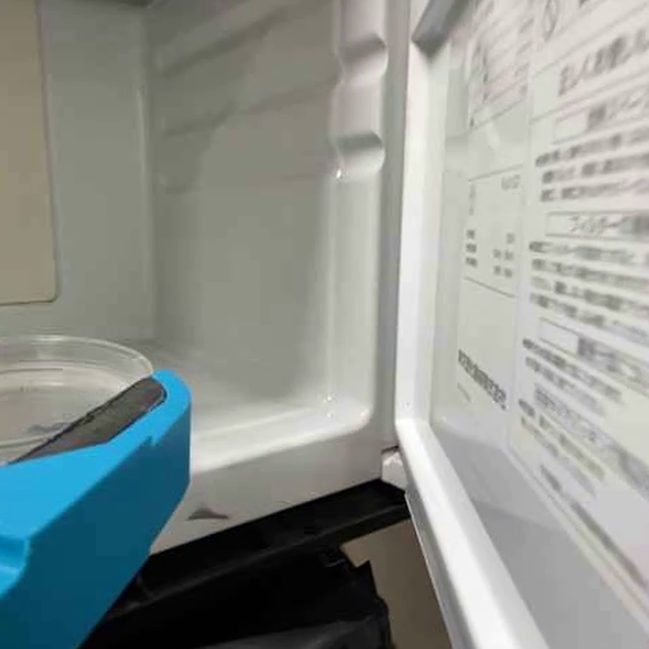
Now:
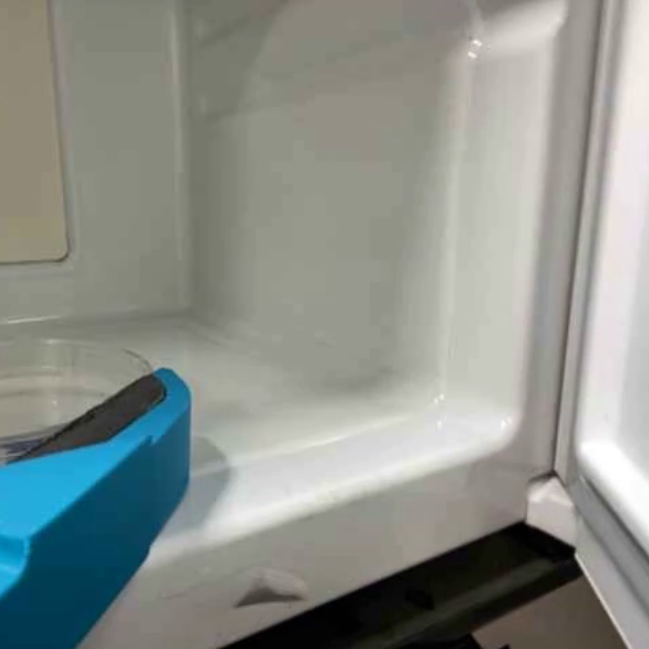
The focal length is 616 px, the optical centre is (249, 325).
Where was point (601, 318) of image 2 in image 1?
[407, 344]
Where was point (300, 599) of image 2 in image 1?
[229, 518]
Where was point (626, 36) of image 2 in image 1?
[411, 183]
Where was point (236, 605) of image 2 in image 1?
[188, 519]
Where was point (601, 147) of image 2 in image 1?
[404, 243]
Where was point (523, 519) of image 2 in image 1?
[379, 477]
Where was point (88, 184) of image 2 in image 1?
[73, 242]
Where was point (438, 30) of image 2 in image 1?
[320, 158]
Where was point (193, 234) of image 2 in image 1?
[156, 280]
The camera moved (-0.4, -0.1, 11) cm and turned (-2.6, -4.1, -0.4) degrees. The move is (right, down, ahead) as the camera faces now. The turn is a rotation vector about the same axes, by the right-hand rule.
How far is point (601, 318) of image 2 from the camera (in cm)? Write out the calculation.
In image 1: (407, 344)
Lens distortion: small
With the camera's turn undone = (407, 344) rotated by (2.6, 4.1, 0.4) degrees = (455, 317)
Shift in x = 455 - 601 = -146 px
Pixels from centre = 455 - 249 = 206 px
Depth = (focal length * move right - pixels from centre * move ahead) / shift = (616 * (-0.4) - 206 * 11) / (-146) = (-246.4 - 2266) / (-146) = -2512.4 / (-146) = 17.2 cm
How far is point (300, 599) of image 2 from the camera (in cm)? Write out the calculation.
In image 1: (229, 518)
Lens distortion: small
With the camera's turn undone = (229, 518) rotated by (2.6, 4.1, 0.4) degrees = (272, 488)
Shift in y = 488 - 599 = -111 px
Pixels from centre = 488 - 325 = 163 px
Depth = (focal length * move down - pixels from centre * move ahead) / shift = (616 * (-0.1) - 163 * 11) / (-111) = (-61.6 - 1793) / (-111) = -1854.6 / (-111) = 16.7 cm
